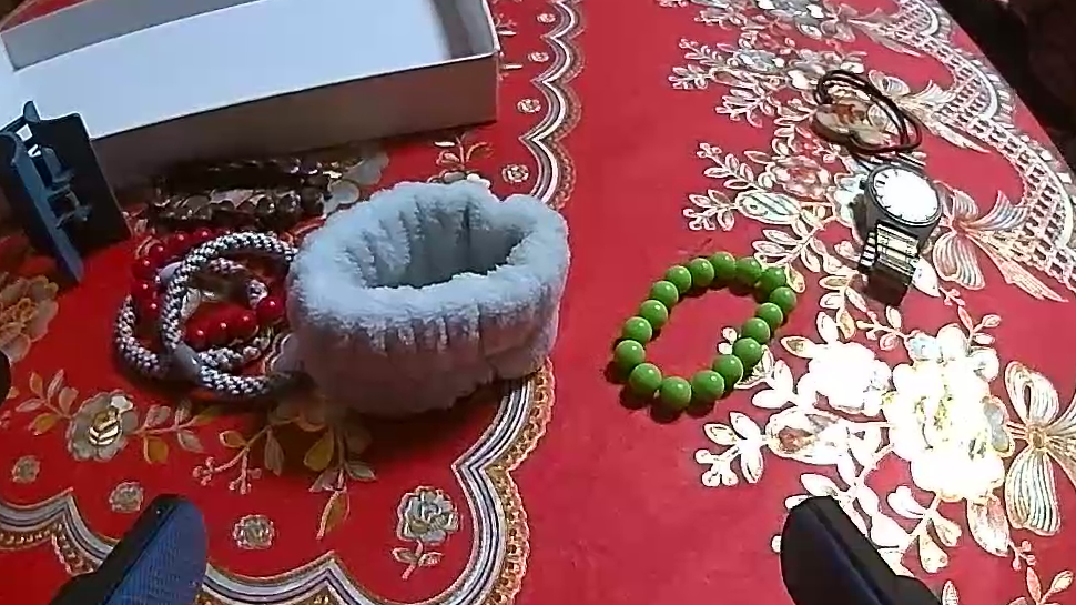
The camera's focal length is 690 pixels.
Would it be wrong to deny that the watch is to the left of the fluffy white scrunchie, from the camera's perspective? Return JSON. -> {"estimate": "no"}
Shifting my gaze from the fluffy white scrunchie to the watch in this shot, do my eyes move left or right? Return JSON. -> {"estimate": "right"}
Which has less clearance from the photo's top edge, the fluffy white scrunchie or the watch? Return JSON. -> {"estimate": "the watch"}
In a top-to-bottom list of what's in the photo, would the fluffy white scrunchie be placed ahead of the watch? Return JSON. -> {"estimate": "no"}
